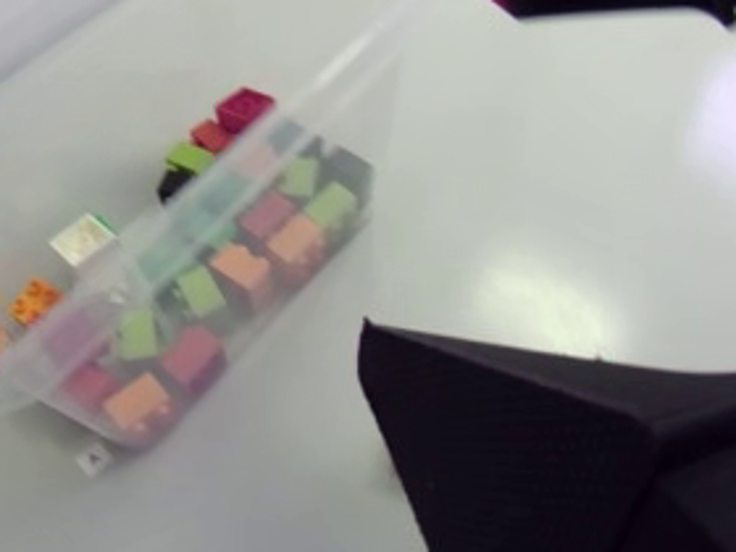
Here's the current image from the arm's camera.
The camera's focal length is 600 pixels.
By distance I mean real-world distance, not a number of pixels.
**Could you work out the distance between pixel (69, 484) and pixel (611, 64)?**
About 0.542 m

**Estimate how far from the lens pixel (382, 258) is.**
About 0.391 m

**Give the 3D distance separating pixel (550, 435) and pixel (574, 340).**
About 0.324 m

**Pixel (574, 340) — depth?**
About 0.362 m

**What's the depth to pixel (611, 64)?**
About 0.501 m

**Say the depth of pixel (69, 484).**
About 0.299 m

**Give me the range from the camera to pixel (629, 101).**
About 0.476 m

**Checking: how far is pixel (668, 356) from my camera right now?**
About 0.356 m

